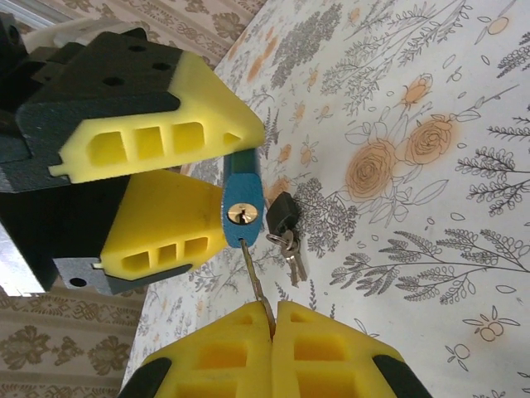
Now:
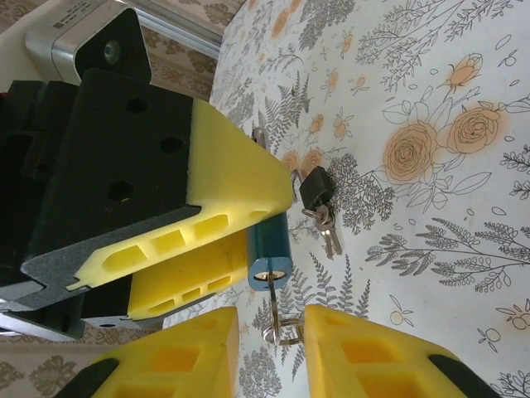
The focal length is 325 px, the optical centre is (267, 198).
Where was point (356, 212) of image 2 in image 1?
[321, 235]
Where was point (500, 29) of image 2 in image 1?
[445, 51]
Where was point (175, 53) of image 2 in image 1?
hidden
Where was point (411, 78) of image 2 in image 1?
[370, 101]
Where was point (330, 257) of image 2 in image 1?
[295, 284]
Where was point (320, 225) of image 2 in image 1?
[286, 252]
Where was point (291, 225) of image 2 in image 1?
[258, 256]
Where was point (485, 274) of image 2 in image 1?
[449, 284]
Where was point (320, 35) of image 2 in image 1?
[290, 74]
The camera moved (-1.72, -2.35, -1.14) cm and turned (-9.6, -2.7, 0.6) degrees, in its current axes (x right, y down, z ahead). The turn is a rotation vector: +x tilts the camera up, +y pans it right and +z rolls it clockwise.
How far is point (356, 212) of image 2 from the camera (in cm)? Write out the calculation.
In image 1: (321, 235)
Lens distortion: small
Corrected for the turn = (321, 235) rotated by (9.6, 2.7, -0.6) degrees = (337, 180)
Shift in y = 180 - 212 = -32 px
Pixels from centre = 180 - 198 = -18 px
Depth = (focal length × move down - pixels from centre × move ahead) / shift = (325 × (-2.35) - (-18) × (-1.14)) / (-32) = (-763.75 - 20.52) / (-32) = -784.27 / (-32) = 24.5 cm
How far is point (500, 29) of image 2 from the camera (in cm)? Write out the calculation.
In image 1: (445, 51)
Lens distortion: small
Corrected for the turn = (445, 51) rotated by (9.6, 2.7, -0.6) degrees = (483, -29)
Shift in y = -29 - 29 = -58 px
Pixels from centre = -29 - 198 = -227 px
Depth = (focal length × move down - pixels from centre × move ahead) / shift = (325 × (-2.35) - (-227) × (-1.14)) / (-58) = (-763.75 - 258.78) / (-58) = -1022.53 / (-58) = 17.6 cm
